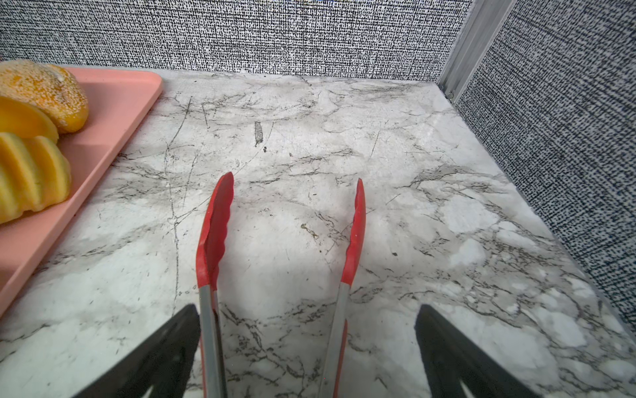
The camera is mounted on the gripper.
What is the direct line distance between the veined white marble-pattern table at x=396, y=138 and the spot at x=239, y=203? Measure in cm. Around 20.7 cm, point to point.
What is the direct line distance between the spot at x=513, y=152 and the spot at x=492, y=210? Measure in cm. Around 15.4 cm, point to point.
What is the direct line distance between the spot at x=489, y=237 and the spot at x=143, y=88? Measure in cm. Around 44.7 cm, point to point.
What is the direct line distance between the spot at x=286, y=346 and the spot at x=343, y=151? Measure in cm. Around 19.1 cm, point to point.
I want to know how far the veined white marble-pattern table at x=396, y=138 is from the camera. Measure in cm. Looks like 28.6 cm.
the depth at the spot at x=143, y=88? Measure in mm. Its depth is about 310 mm.
